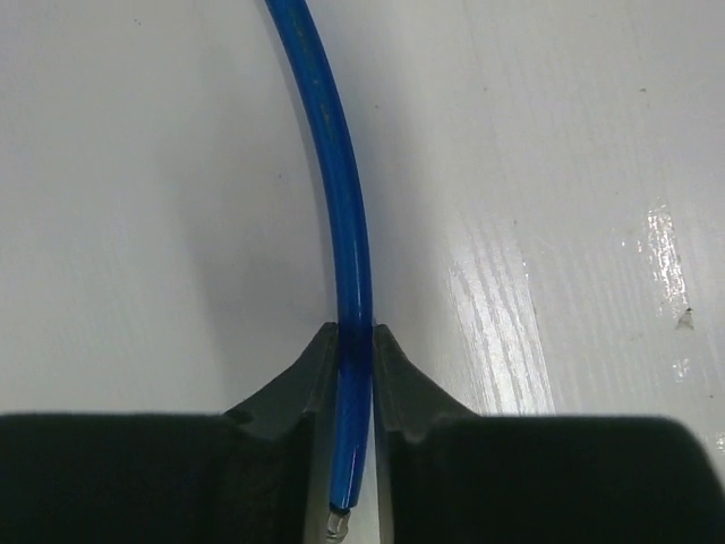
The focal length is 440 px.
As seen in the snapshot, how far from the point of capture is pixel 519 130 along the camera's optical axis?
5.45 inches

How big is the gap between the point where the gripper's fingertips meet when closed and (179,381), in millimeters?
67

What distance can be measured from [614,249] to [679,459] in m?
0.123

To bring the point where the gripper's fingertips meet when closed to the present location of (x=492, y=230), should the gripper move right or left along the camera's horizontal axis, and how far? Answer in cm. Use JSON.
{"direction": "right", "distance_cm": 4.5}

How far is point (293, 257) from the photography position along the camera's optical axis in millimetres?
150

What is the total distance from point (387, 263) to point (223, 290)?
58 millimetres

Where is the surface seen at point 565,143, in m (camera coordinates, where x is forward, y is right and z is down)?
(0.137, 0.063, -0.042)

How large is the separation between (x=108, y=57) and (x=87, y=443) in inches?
6.37

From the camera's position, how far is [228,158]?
14.9cm

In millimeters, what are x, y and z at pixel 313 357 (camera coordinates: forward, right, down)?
(111, -13, 20)

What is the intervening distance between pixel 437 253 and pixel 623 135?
0.222 ft

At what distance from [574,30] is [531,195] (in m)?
0.052

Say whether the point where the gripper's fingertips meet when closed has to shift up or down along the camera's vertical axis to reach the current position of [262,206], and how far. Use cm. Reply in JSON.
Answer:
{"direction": "up", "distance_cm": 4.3}

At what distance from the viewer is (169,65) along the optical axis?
14.8 centimetres

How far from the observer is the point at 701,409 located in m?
0.141

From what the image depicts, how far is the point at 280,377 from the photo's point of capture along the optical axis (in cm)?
9.8

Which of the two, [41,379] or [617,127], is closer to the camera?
[617,127]

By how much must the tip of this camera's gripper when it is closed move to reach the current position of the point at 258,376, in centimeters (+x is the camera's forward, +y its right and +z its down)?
(0.6, -3.4, 1.6)

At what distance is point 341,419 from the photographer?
5.50 inches

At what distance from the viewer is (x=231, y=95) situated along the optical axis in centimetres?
14.7

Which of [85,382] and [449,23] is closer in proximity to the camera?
[449,23]

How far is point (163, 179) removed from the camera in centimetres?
15.2

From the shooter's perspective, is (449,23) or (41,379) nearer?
(449,23)

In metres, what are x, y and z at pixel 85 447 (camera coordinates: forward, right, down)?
(0.032, -0.021, 0.013)

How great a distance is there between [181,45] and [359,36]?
60 mm
